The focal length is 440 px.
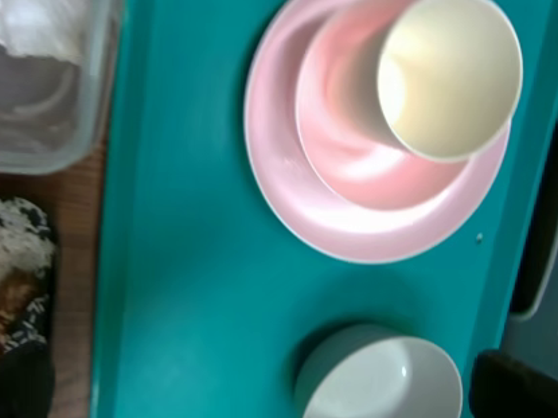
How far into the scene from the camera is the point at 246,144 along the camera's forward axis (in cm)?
24.9

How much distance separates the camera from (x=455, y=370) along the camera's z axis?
300 millimetres

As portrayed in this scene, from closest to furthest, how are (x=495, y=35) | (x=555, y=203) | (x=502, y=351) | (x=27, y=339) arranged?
(x=495, y=35) < (x=27, y=339) < (x=555, y=203) < (x=502, y=351)

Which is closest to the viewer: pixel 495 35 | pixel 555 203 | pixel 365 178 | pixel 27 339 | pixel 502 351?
pixel 495 35

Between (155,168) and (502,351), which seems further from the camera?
(502,351)

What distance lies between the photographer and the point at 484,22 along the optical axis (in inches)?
8.20

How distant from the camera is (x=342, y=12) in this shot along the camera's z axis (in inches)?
10.42

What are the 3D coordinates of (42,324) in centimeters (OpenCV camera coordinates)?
(-13.7, 6.7, 24.7)

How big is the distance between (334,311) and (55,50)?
9.37 inches

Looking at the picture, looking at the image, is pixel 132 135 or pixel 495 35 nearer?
pixel 495 35

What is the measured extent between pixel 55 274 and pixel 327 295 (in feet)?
0.584

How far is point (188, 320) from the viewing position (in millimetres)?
284

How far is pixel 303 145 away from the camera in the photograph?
26.3cm

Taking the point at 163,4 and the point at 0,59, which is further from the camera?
the point at 163,4

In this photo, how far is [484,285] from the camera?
35.3 cm

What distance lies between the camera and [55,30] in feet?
0.693

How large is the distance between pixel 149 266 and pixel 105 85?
0.110m

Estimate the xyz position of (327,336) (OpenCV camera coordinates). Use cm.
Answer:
(3.5, 9.3, 31.8)

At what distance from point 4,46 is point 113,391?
0.211m

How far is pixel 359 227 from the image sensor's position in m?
0.301

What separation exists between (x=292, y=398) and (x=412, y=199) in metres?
0.170

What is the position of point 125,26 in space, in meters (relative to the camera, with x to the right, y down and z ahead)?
(-0.083, -0.099, 0.234)

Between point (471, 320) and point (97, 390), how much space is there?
11.16 inches
